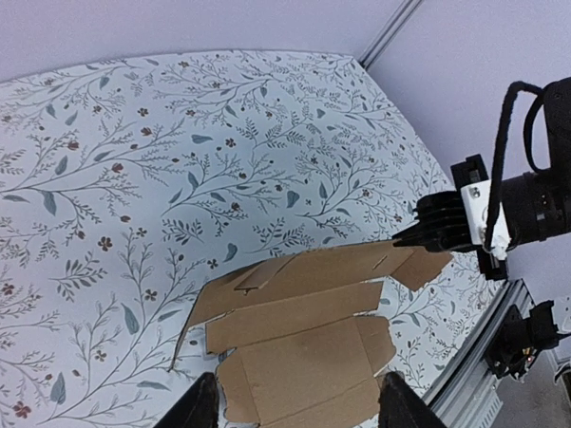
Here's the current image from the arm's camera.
(1) Please tell me the depth of the box seen at <296, 377> as seen from the camera. Use cm.
Solution: 34.1 centimetres
